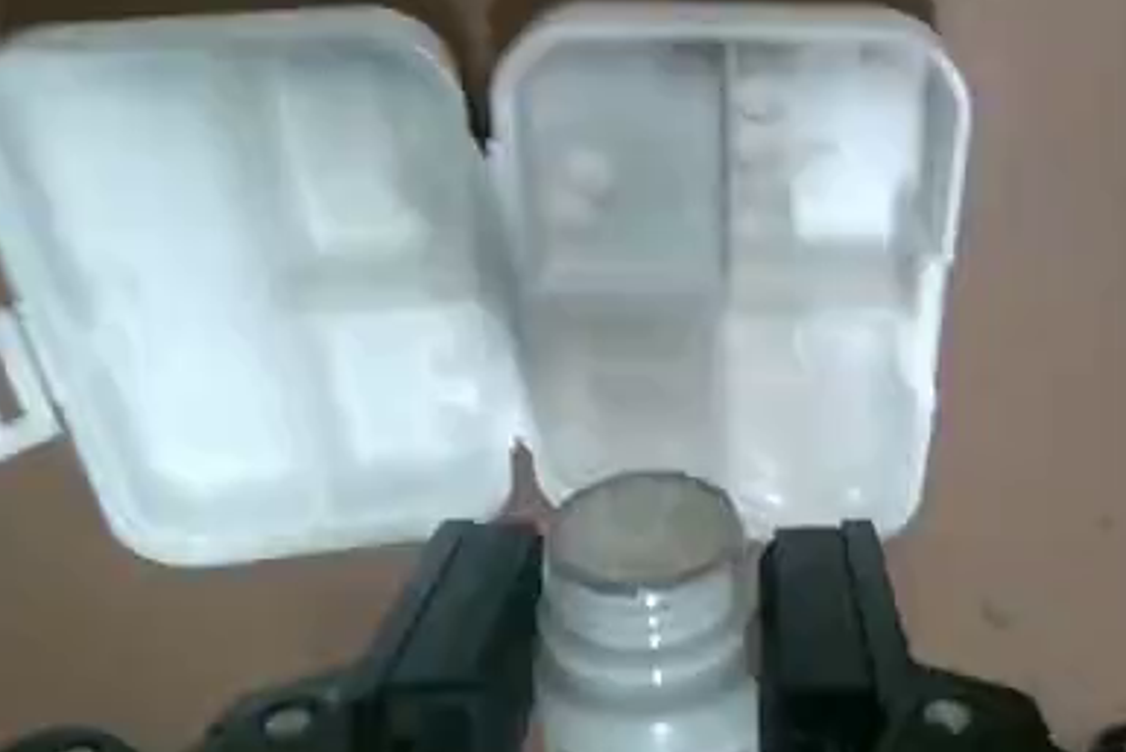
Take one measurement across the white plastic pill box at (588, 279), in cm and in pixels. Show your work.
Actual span ≈ 15.2 cm
Opposite edges: (11, 292), (947, 271)
Apparent span = √((947 − 11)² + (292 − 271)²) = 936 px
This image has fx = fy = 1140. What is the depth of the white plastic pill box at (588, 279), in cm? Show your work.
Depth = focal length × actual span / apparent span = 1140 × 15.2 / 936 = 18.5 cm
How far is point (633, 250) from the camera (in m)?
0.196
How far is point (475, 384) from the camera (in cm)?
21.1
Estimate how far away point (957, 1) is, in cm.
19.0
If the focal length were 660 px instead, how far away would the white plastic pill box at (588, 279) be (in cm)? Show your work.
Depth = focal length × actual span / apparent span = 660 × 15.2 / 936 = 10.7 cm
